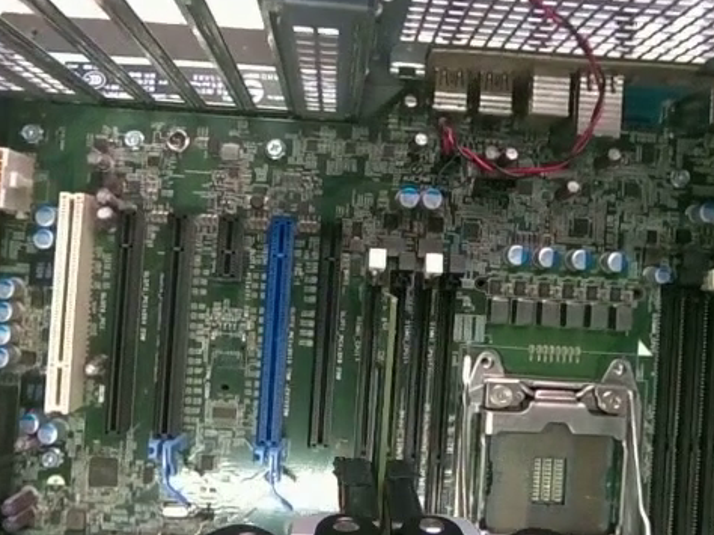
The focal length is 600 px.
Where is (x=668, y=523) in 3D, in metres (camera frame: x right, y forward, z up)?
(0.129, 0.248, -0.106)

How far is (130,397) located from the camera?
0.784 ft

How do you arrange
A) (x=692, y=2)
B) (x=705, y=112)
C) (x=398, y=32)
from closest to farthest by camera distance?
(x=692, y=2) → (x=398, y=32) → (x=705, y=112)

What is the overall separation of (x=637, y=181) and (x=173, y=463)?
8.73 inches

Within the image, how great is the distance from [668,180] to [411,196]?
0.110 m

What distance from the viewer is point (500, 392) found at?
9.55 inches

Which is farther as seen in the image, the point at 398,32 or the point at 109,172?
the point at 109,172

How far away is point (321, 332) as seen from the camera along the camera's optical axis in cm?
24.0

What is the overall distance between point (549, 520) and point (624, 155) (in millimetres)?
154

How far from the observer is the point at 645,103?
0.789 feet

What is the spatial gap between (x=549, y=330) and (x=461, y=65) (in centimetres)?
11.3

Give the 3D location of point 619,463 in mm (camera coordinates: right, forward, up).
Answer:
(108, 246, -81)

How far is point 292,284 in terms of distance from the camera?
0.800ft

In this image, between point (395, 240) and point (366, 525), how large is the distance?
0.500 ft

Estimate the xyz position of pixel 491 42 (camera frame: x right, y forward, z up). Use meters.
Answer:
(0.047, 0.205, 0.078)

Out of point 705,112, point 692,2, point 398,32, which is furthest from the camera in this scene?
point 705,112

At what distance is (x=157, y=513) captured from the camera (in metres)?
0.240

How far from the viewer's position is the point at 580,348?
248mm

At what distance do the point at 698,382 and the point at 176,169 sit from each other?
0.233 meters

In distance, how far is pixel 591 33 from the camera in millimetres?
193

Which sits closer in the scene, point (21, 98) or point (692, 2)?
point (692, 2)

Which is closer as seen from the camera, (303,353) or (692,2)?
(692,2)

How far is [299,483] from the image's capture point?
0.241m
